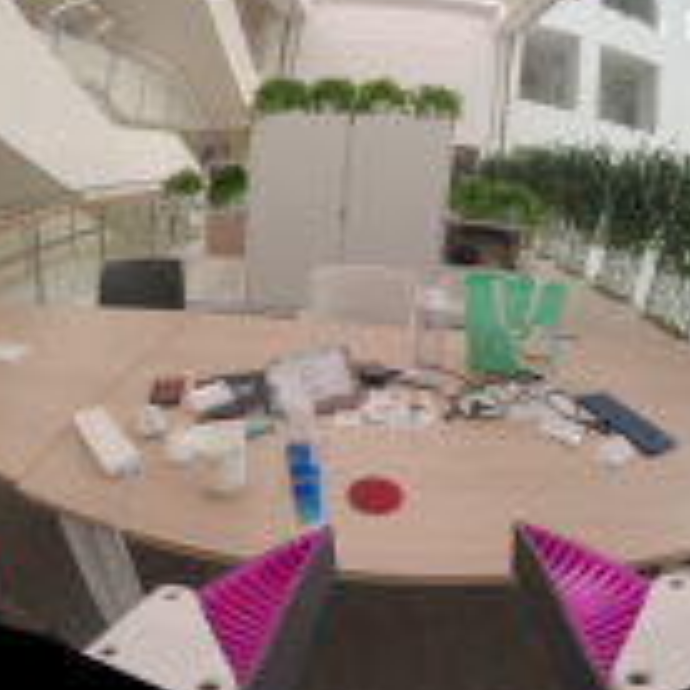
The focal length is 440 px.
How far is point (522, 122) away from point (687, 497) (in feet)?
24.16

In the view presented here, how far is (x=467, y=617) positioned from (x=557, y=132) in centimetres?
717.9

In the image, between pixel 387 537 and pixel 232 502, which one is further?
pixel 232 502

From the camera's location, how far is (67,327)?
1383 millimetres

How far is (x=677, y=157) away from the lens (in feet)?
8.19

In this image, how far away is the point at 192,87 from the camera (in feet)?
18.34

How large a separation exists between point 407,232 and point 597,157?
242.1 centimetres

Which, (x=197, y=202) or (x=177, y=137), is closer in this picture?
(x=197, y=202)

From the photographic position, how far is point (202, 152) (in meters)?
6.55

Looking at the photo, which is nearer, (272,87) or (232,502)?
(232,502)

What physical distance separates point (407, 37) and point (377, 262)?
5964mm

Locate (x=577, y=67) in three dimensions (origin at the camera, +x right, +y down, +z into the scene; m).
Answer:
(3.557, -4.725, 5.373)

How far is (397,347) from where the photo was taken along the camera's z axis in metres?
1.29

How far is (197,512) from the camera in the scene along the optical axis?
62.1 cm

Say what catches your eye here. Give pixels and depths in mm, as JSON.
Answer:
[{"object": "white box", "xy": [107, 442], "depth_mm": 722}, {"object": "small blue bottle", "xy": [302, 477], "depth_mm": 576}, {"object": "red round coaster", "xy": [367, 502], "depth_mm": 660}, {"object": "long wooden table", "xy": [67, 357], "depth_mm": 1137}]

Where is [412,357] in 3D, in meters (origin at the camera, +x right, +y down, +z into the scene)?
(0.187, 0.034, 1.216)

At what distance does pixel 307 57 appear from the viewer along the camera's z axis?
22.419ft

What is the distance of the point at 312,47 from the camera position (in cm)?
676.4
